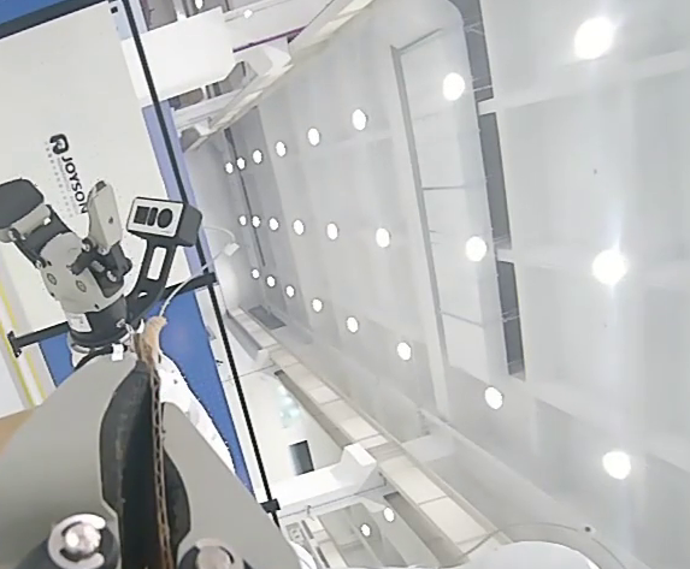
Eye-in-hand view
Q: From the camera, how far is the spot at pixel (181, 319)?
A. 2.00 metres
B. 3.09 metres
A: B
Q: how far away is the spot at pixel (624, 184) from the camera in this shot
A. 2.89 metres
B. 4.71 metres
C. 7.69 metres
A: B
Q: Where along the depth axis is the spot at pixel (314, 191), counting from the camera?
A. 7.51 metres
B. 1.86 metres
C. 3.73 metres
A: A
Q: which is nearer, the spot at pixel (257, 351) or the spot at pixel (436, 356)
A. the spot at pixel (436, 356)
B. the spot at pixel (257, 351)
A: A
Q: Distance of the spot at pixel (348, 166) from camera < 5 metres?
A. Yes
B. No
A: B
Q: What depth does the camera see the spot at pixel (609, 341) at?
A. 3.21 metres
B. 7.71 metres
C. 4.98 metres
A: C
